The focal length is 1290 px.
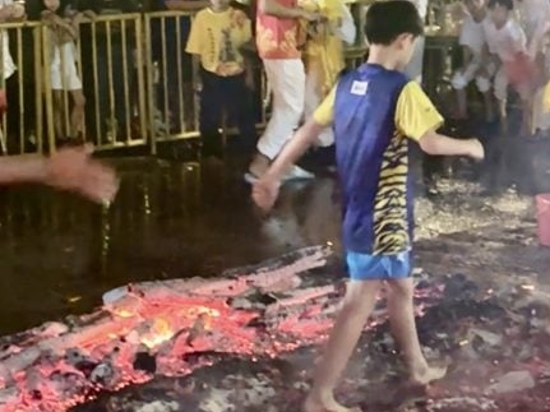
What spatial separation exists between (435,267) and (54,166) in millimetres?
4656

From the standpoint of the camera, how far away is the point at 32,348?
6.41m

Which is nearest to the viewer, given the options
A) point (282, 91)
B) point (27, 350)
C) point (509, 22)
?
point (27, 350)

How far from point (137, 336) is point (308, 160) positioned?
5336 millimetres

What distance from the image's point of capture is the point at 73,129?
1181 cm

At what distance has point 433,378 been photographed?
607 centimetres

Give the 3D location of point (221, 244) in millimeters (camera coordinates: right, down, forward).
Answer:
(-364, 260, 8796)

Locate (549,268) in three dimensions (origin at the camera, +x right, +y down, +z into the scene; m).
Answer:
(1.70, 0.39, 8.02)

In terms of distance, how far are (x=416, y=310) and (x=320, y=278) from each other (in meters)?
0.94

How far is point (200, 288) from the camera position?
744 cm

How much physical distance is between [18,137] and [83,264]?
355 cm

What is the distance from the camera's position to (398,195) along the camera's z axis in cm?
552

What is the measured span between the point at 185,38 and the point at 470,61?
293cm

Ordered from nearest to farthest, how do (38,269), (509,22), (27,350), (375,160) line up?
(375,160) → (27,350) → (38,269) → (509,22)

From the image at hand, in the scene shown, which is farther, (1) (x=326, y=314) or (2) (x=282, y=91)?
(2) (x=282, y=91)

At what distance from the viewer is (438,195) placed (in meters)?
10.2

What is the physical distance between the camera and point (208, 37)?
1156cm

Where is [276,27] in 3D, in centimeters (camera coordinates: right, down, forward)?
(1, -144, 1044)

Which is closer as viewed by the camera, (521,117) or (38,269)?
(38,269)

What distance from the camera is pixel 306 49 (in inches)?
442

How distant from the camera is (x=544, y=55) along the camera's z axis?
12017 mm

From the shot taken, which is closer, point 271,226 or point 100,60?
point 271,226

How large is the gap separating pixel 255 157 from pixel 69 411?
5693 millimetres
